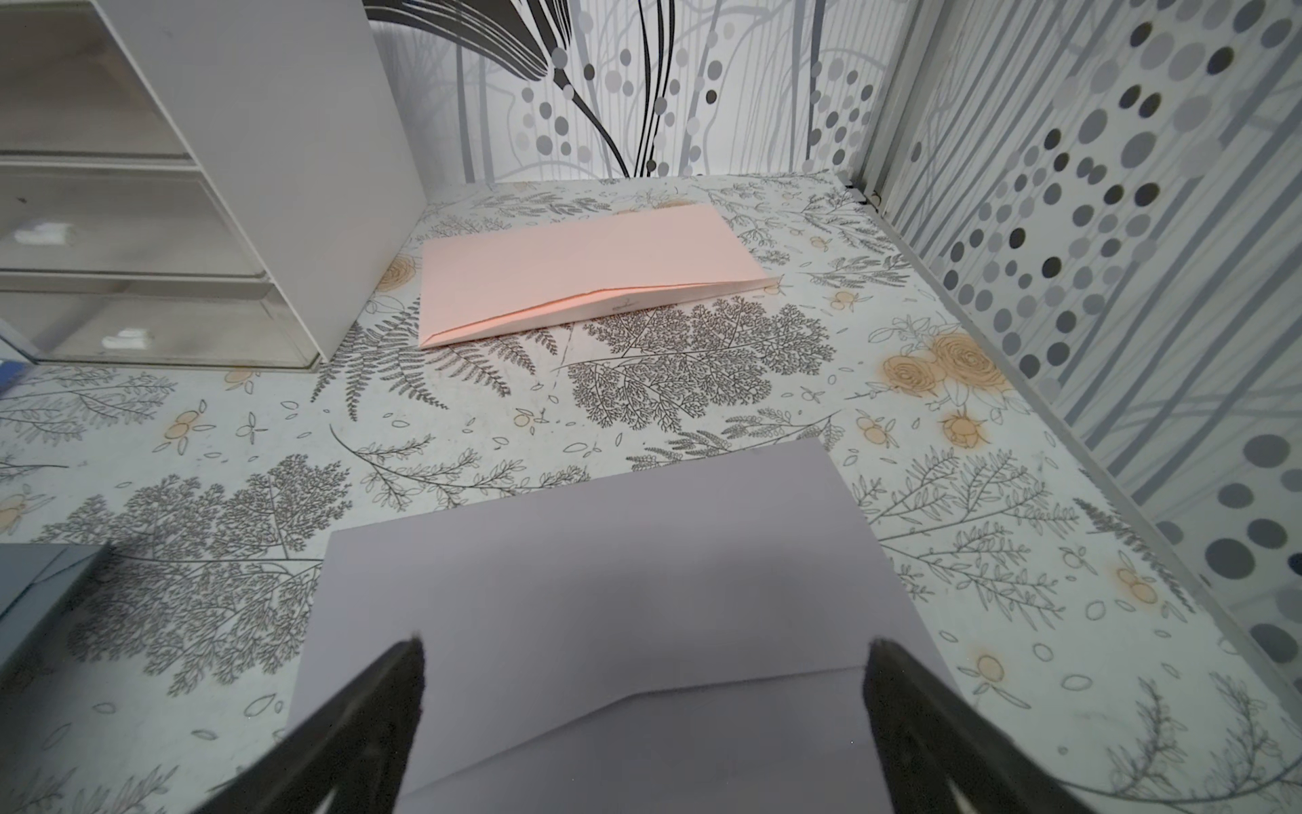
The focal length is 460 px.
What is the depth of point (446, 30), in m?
0.340
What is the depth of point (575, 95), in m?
0.378
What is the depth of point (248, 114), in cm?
19.1
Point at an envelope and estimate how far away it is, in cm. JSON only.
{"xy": [526, 278], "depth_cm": 29.5}
